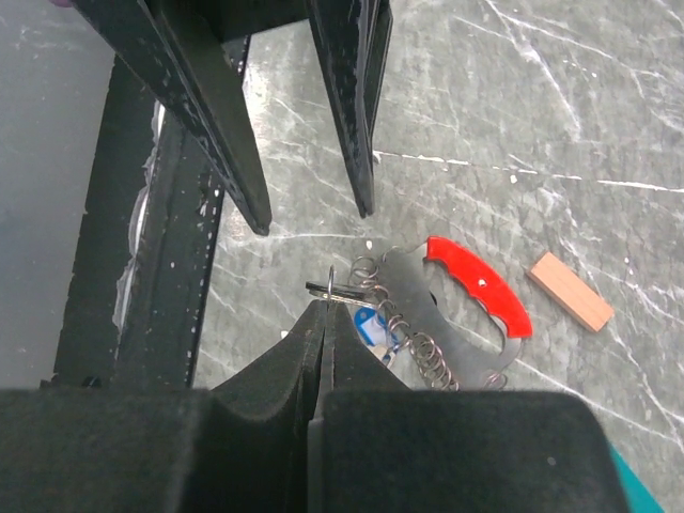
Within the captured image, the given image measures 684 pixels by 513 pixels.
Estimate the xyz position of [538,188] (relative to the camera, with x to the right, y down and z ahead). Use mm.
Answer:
(176, -61, 414)

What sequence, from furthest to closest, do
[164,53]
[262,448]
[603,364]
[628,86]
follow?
[628,86], [603,364], [164,53], [262,448]

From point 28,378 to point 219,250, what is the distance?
194mm

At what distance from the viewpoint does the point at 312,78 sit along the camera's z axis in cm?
42.8

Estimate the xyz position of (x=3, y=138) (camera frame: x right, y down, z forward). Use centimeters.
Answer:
(-30.8, -10.8, 41.9)

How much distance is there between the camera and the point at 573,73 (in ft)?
1.399

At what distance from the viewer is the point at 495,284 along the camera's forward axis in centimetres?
39.2

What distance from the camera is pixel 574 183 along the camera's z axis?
0.414 meters

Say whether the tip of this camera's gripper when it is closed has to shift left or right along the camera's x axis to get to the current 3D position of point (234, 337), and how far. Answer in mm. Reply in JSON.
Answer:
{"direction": "left", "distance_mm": 88}

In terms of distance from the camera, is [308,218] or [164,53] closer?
[164,53]

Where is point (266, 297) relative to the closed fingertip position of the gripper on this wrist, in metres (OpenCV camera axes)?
(-0.061, 0.018, 0.255)

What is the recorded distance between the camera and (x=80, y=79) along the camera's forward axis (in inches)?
16.72

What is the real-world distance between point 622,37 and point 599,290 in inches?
9.47

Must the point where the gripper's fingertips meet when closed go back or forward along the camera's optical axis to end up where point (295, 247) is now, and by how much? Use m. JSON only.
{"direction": "forward", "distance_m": 0.260}

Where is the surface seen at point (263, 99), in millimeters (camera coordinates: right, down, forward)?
(-73, -144, 426)

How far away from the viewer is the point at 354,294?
40.3cm

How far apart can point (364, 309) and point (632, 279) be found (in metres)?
0.237

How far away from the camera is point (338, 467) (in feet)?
0.102

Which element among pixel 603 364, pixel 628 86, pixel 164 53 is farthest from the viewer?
pixel 628 86

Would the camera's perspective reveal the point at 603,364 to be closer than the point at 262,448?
No

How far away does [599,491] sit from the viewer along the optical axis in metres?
0.029

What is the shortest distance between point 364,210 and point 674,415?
385mm

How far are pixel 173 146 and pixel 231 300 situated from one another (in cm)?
14.9

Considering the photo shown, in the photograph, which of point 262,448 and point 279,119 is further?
point 279,119

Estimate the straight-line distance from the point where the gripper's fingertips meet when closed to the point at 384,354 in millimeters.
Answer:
258

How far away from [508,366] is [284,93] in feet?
1.029

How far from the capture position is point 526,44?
430 mm
